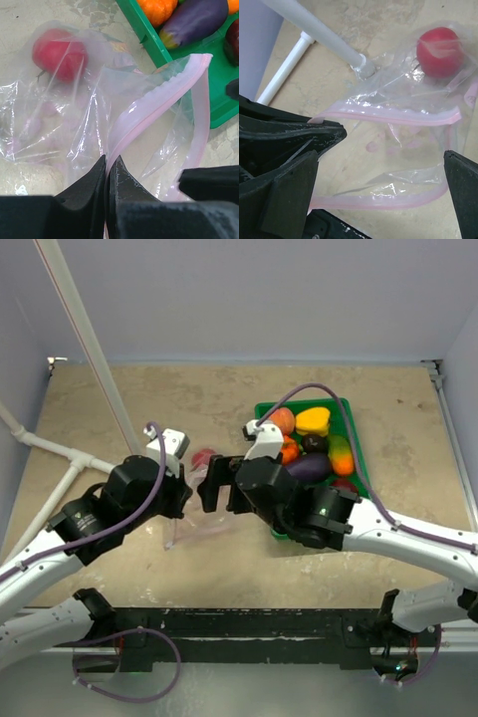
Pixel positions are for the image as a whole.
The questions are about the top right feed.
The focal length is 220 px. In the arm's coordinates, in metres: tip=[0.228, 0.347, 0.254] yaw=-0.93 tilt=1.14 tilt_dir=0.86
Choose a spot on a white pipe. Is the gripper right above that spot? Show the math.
White pipe: pixel (313, 27)
Going straight down, the gripper lands at: (444, 174)
Error right in the picture ≈ -0.122 m
Error up in the picture ≈ 0.184 m
Picture right, in the arm's axes = (cos(yaw), sin(yaw)) = (cos(-0.93), sin(-0.93)) = (0.598, -0.802)
Picture up, in the arm's axes = (-sin(yaw), cos(yaw)) = (0.802, 0.598)
Move = error right × picture right + error up × picture up = -0.122 × (0.598, -0.802) + 0.184 × (0.802, 0.598) = (0.075, 0.208) m
New position = tip + move = (0.228, 0.347) + (0.075, 0.208) = (0.303, 0.555) m
Length of the move = √(0.075² + 0.208²) = 0.221 m
Lined up (within 0.02 m)? 0.221 ≥ 0.02, so no
